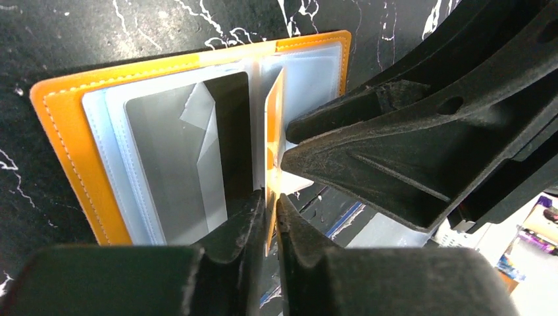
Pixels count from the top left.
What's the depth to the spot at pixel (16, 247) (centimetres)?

Roughly 10.6 cm.

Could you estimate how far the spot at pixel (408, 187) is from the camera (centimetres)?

Roughly 13.9 cm.

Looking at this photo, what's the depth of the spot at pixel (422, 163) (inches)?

Roughly 5.1 in.

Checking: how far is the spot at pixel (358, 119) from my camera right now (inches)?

Roughly 6.1 in.

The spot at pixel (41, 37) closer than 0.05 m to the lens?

Nope.

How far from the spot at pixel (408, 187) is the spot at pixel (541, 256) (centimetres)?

Roughly 303.7 cm.

